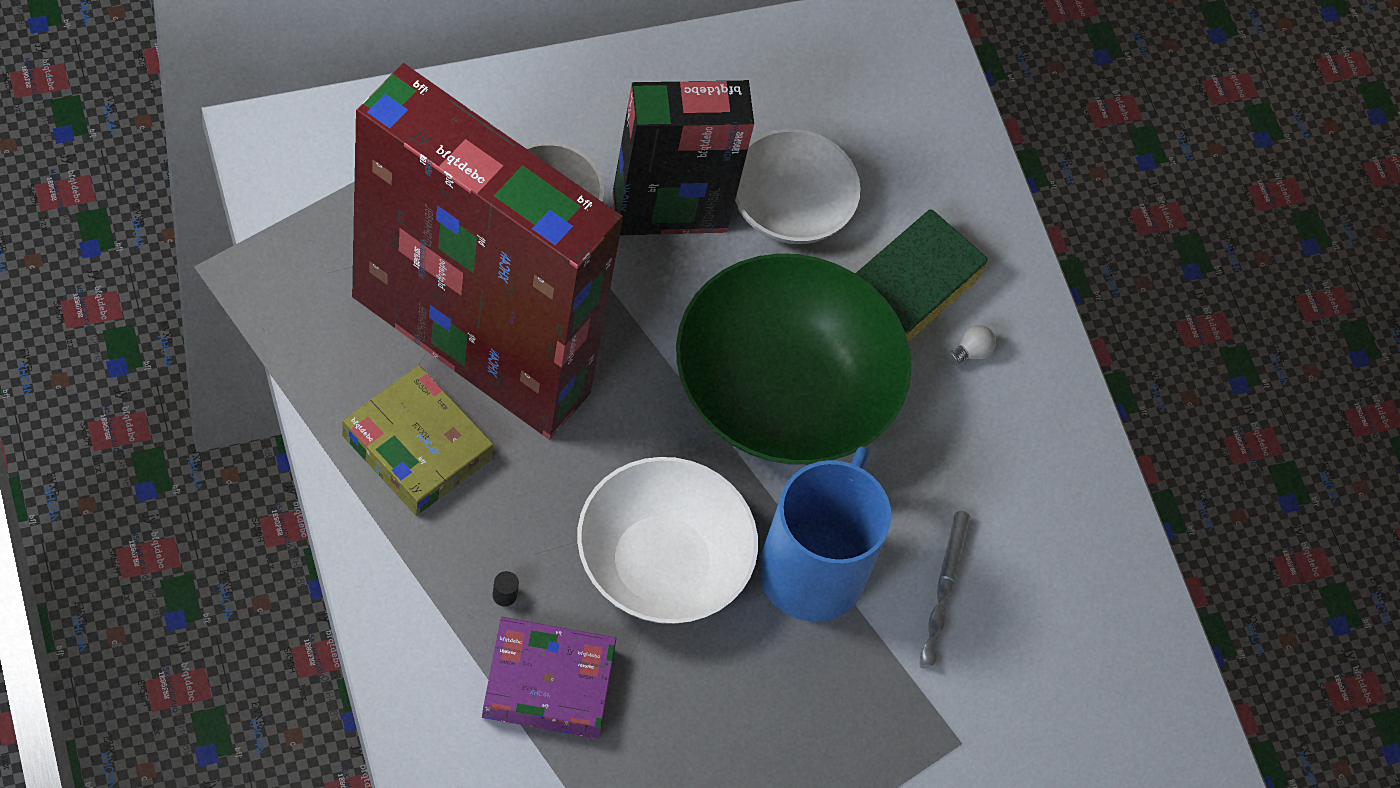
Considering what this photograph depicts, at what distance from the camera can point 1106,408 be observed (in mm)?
2204

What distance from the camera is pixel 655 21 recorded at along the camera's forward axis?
2.567 metres

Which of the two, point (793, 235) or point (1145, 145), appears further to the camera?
point (1145, 145)

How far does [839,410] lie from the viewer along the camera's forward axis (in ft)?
7.117

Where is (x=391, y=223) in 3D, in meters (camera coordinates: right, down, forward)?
(-0.221, -0.122, 2.031)

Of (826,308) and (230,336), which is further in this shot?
(230,336)

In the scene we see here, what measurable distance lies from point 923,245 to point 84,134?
4.431 ft

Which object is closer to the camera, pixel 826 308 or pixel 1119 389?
pixel 826 308

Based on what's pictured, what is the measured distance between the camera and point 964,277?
7.243ft

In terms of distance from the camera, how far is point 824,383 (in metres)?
2.180

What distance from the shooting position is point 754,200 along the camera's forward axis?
2.247 metres

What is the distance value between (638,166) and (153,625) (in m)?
1.070

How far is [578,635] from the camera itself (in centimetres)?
203.7

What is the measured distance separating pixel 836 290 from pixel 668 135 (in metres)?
0.190

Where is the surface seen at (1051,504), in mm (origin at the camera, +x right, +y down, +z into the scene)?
(268, 84, 2160)

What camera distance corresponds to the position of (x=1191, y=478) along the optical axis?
3195 mm

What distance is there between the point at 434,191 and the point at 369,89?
1.093ft

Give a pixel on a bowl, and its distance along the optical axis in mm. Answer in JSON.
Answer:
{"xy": [793, 358], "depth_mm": 2187}
